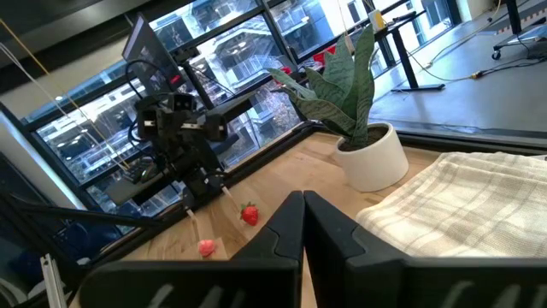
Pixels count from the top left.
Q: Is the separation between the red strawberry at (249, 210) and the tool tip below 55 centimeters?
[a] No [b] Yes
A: b
